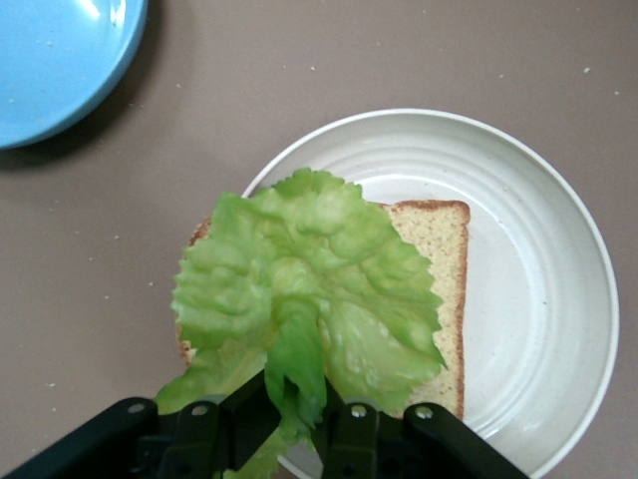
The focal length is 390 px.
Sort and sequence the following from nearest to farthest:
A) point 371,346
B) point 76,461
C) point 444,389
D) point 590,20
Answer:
point 76,461
point 371,346
point 444,389
point 590,20

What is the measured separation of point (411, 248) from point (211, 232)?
0.271 ft

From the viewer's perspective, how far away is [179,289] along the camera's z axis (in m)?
0.148

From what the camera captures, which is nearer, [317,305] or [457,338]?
[317,305]

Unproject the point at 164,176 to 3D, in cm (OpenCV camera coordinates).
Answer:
(-9.9, -4.1, 24.3)

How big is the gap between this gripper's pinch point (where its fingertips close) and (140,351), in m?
0.117

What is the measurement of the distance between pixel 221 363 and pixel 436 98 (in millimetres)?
191

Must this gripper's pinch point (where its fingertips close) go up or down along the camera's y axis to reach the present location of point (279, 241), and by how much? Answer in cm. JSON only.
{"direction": "up", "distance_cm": 5.9}

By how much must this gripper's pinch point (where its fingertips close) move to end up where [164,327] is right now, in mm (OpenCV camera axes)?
(-82, -8, 65)

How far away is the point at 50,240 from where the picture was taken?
24.6 cm

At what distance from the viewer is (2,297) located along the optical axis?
243 mm

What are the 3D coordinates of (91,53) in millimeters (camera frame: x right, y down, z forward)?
(-149, -122, 248)

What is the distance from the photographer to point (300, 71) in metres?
0.243

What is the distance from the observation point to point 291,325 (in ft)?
0.435

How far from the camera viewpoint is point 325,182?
170 mm

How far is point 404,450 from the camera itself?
0.097 meters

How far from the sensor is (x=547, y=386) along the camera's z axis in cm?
18.6

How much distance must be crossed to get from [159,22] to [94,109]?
7.4cm

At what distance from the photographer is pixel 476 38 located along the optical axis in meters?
0.234

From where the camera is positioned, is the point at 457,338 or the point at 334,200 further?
the point at 457,338

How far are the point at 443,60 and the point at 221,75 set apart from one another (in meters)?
0.140

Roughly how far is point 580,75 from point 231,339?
242 mm

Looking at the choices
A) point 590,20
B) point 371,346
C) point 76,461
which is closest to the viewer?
point 76,461

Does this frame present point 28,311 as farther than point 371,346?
Yes

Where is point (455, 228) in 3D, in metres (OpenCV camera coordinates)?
(0.068, -0.007, 0.195)

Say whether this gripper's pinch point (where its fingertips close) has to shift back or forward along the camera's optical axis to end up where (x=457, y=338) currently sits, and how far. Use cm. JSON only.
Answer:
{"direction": "forward", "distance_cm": 2.4}

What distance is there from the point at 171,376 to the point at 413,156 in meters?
0.187
